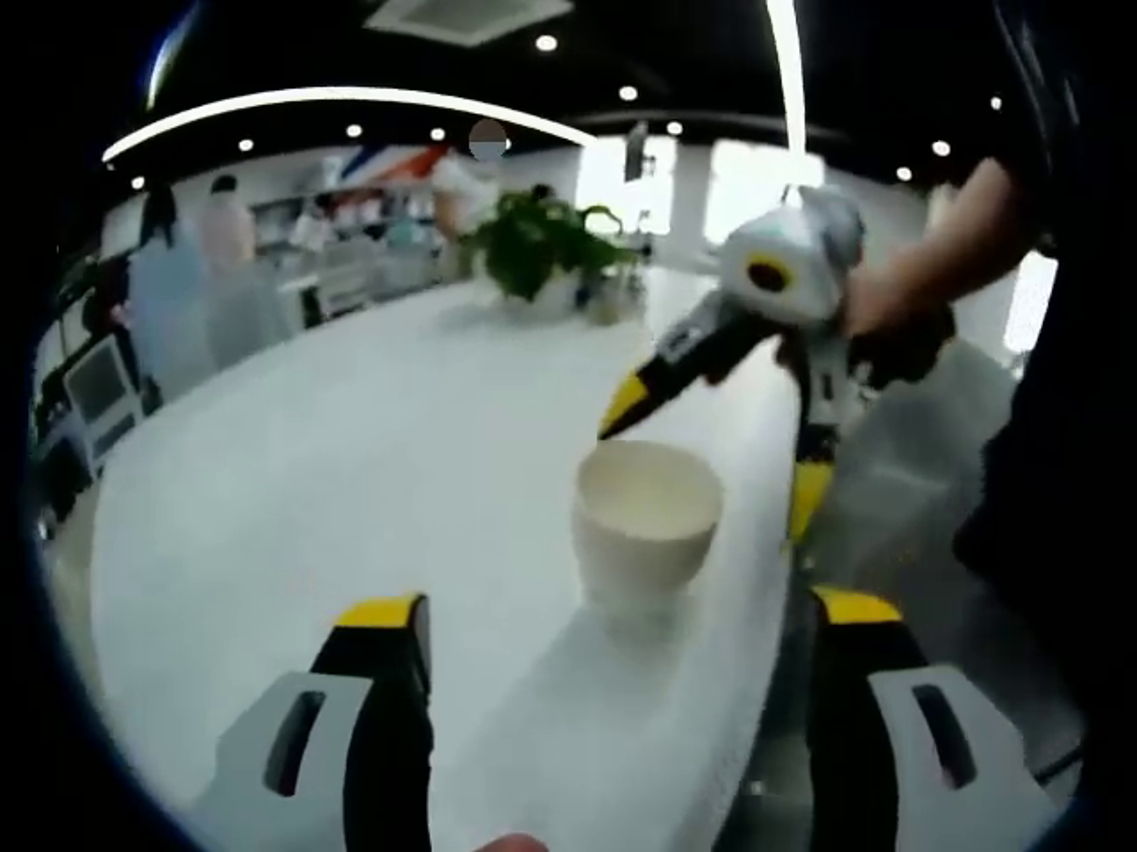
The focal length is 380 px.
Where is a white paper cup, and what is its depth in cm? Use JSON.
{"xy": [649, 497], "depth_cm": 17.7}
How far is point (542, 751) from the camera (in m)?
0.150
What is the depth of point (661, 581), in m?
0.164
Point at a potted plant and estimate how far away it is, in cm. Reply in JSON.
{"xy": [539, 249], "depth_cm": 69.9}
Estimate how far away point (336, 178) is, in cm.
311.6
